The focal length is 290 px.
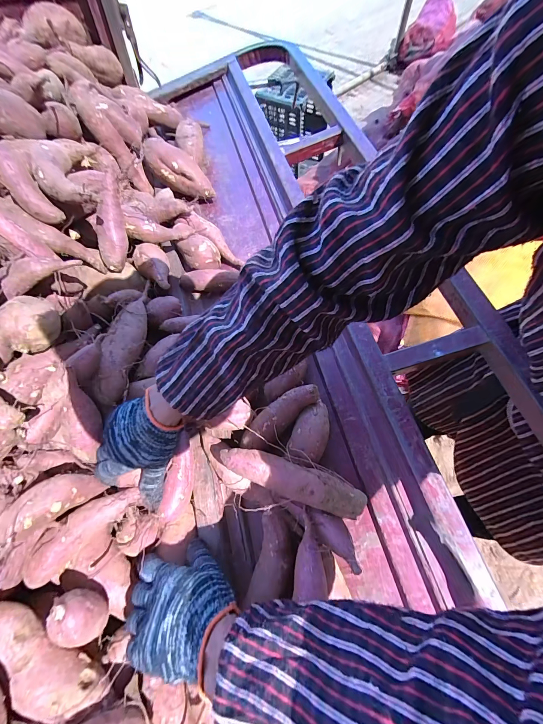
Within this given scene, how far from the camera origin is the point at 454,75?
0.160 meters

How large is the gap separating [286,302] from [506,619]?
260 millimetres

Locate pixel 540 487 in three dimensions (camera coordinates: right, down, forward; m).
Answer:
(0.458, 0.213, 0.512)

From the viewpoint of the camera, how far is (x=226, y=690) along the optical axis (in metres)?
0.200

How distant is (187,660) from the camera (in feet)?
0.835

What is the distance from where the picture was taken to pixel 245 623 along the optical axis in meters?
0.229

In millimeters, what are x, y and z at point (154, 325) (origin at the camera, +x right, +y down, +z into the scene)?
(-197, -62, 471)

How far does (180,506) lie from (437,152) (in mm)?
417

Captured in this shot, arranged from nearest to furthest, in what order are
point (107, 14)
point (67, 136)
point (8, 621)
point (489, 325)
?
point (8, 621) < point (489, 325) < point (67, 136) < point (107, 14)

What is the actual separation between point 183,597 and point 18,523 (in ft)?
0.591

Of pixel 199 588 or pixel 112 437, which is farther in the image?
pixel 112 437

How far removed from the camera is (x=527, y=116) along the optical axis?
0.142m

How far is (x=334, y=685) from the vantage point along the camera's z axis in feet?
0.619

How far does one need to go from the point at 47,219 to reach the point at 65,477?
1.195 ft

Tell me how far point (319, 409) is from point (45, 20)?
976 mm

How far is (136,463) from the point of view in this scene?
33.5cm

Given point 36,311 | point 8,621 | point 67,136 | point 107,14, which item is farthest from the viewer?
point 107,14

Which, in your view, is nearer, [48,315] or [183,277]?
[48,315]

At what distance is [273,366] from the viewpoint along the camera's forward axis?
11.94 inches

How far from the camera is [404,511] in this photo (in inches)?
14.21

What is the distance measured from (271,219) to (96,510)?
23.14 inches

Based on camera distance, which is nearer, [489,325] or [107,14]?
[489,325]

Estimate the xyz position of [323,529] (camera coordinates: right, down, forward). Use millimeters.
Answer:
(61, 200, 348)
